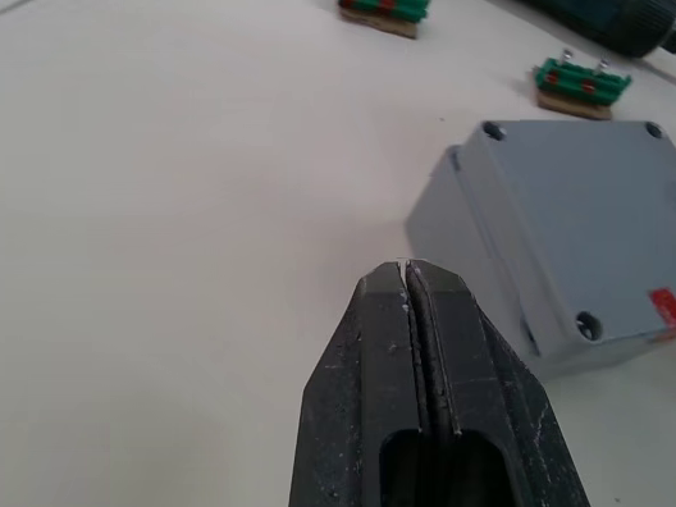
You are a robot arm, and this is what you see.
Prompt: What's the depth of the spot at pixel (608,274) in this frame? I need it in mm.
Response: 129 mm

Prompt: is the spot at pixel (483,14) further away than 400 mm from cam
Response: no

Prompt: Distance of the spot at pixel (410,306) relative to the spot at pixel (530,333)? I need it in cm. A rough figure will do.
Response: 7 cm

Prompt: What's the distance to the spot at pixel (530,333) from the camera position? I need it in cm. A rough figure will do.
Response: 13 cm

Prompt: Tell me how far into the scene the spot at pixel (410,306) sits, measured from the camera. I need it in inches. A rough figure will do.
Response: 3 in

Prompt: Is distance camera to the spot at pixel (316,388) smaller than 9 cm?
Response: yes

